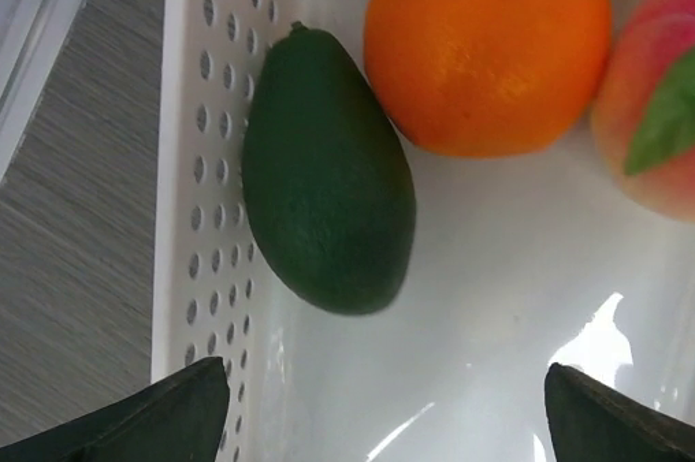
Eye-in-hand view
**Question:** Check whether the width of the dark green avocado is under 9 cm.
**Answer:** Yes.

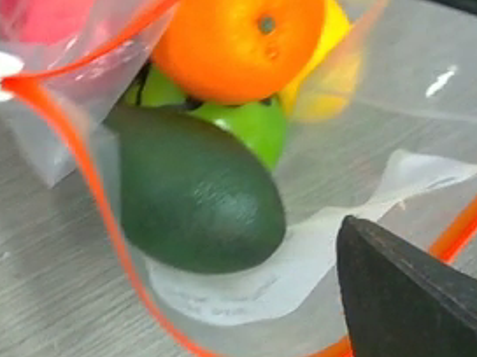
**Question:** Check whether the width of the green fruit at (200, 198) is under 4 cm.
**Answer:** No.

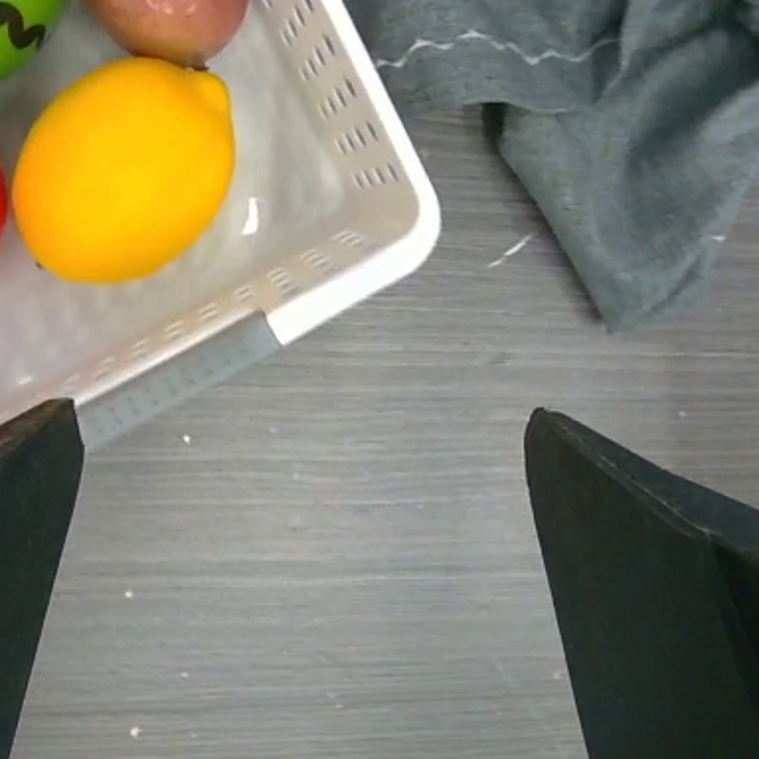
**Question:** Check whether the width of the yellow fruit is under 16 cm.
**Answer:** Yes.

